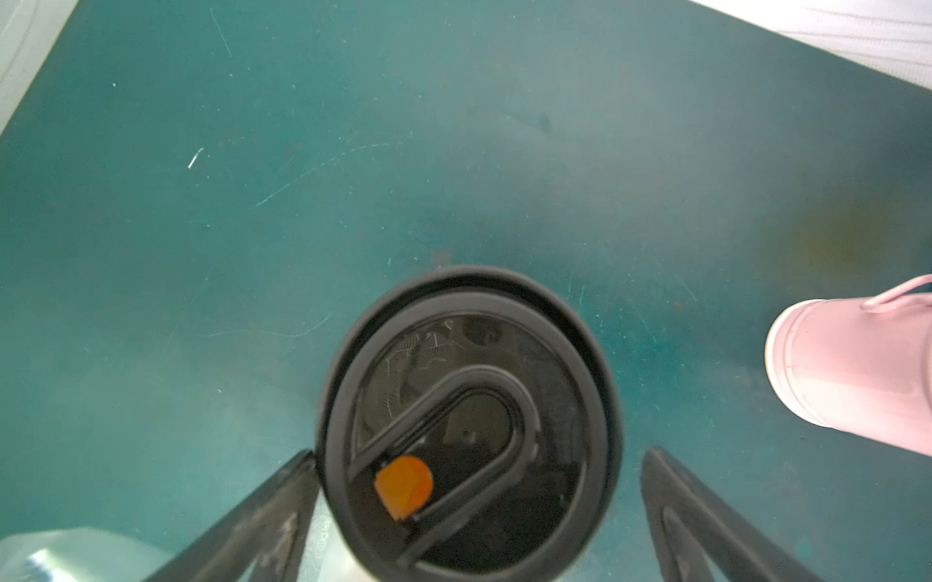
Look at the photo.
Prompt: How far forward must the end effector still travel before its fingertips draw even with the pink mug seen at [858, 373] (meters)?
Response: Estimated 0.099 meters.

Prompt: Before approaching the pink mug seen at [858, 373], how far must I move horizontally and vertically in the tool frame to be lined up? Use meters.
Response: Move 0.241 meters to the right and 0.050 meters down.

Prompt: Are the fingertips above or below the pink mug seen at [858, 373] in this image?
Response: The fingertips appear below the pink mug seen at [858, 373] in the image.

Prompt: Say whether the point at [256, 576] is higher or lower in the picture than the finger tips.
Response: The point at [256, 576] is lower in the picture.

